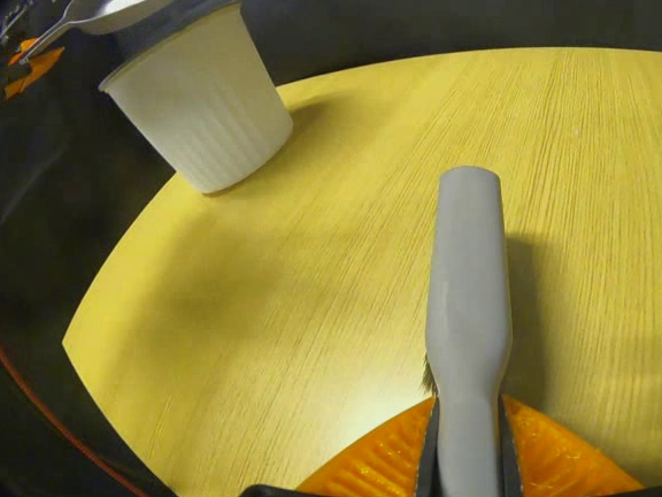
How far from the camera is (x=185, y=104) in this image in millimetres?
301

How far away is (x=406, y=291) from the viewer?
0.193 m

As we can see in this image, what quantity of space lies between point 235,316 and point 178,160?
0.209 m

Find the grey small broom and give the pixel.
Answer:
(468,282)

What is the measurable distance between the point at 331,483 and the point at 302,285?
15.5 centimetres

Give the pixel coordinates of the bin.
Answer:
(204, 114)

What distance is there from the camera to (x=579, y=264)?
0.154 metres

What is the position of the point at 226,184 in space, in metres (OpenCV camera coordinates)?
(-0.113, -0.076, 0.386)

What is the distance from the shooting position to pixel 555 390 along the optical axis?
125 millimetres

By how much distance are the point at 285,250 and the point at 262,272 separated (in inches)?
0.92

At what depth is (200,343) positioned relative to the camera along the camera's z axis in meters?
0.255

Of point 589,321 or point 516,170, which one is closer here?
point 589,321

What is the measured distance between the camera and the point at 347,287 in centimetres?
21.4

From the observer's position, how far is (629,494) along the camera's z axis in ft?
0.153

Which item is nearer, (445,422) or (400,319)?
(445,422)

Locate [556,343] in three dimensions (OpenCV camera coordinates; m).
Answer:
(0.096, 0.046, 0.138)

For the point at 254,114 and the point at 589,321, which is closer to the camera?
the point at 589,321

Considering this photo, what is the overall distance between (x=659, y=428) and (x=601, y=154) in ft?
0.623

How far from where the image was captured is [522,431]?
3.74 inches
